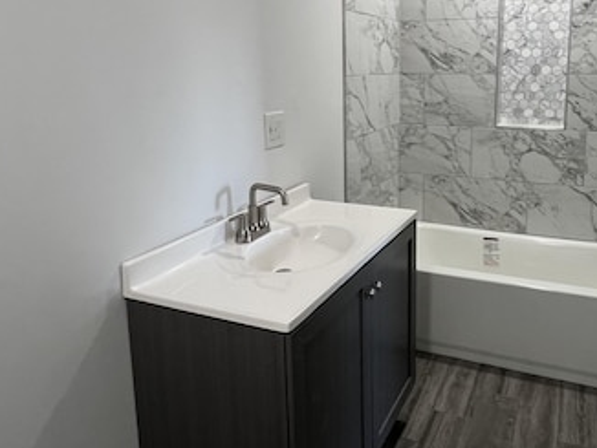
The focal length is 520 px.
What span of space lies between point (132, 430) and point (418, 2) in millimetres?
2544

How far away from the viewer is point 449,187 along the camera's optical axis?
3.10 meters

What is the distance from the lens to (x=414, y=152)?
3.16 metres

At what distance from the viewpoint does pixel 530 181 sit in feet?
9.39

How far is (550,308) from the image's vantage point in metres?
2.29

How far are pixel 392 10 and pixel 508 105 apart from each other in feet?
2.89

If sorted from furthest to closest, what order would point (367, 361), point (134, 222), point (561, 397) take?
point (561, 397) → point (367, 361) → point (134, 222)

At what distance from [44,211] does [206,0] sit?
0.76 m

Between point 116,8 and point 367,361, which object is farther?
point 367,361

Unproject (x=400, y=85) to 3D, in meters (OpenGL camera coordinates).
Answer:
(0.64, 0.86, -3.08)

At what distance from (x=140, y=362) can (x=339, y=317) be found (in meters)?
0.53

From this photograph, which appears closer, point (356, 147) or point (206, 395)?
point (206, 395)

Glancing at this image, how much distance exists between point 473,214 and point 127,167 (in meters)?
2.27

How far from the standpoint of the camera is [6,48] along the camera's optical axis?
3.52ft

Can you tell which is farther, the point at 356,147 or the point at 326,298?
the point at 356,147

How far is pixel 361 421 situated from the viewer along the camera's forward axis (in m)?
1.71

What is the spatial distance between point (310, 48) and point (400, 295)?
3.46 ft

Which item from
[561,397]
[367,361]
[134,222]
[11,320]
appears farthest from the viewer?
[561,397]

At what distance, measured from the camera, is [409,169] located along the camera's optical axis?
3.20 meters

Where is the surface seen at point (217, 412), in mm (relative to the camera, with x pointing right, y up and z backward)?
(-185, -444, -1384)

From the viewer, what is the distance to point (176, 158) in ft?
5.05

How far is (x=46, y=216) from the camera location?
1219mm

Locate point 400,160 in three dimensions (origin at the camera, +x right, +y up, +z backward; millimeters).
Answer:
(654, 412, -3213)
